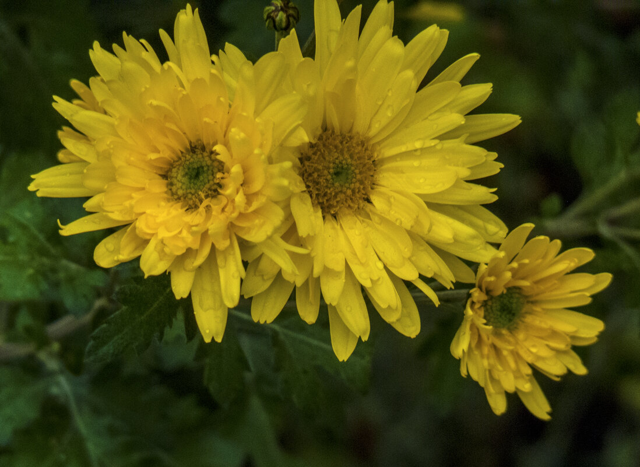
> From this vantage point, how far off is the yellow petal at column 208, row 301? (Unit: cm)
Close to 18 cm.
